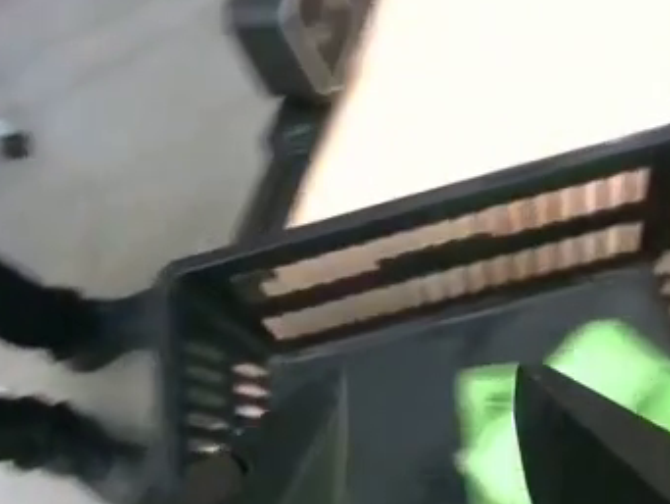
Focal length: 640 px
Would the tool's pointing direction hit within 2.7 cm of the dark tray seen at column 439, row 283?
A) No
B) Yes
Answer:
B
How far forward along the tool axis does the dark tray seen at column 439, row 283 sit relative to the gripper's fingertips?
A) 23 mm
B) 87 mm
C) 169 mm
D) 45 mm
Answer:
B
